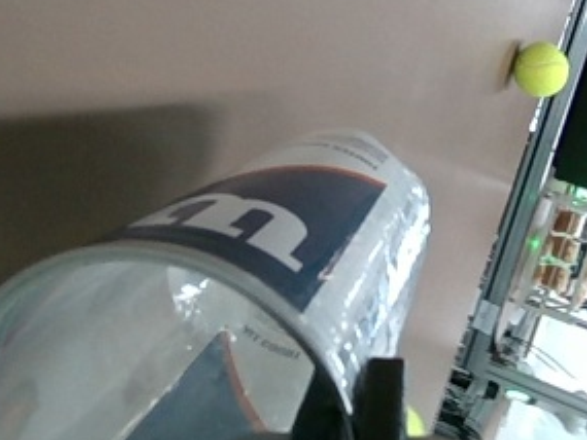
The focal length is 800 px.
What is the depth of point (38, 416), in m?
0.18
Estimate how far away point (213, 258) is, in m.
0.15
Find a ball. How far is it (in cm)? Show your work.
Position in the image: (540, 70)
Opposite edges: (522, 89), (559, 51)
Size in the image = sqrt((559 - 522)^2 + (89 - 51)^2) = 53 px
True size ≈ 6.5 cm
Depth = focal length * true size / size in the image = 800 * 6.5 / 53 = 98.1 cm
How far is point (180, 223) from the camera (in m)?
0.17
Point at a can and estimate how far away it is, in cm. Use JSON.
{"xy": [165, 340], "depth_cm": 21.8}
